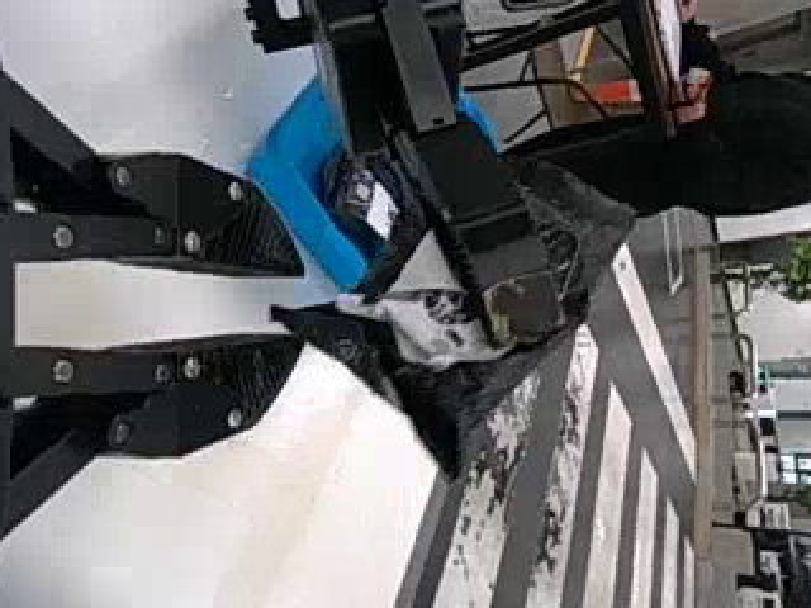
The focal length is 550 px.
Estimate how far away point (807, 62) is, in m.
6.607
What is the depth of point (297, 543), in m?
0.464
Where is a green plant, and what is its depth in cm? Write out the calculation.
Pixel: (791, 277)
Endpoints: (783, 292), (802, 240)
Size in the image = sqrt((802 - 783)**2 + (292 - 240)**2) = 55 px
Real size ~ 85.3 cm
Depth = focal length * real size / size in the image = 550 * 85.3 / 55 = 853.0 cm
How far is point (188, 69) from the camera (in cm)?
41.7
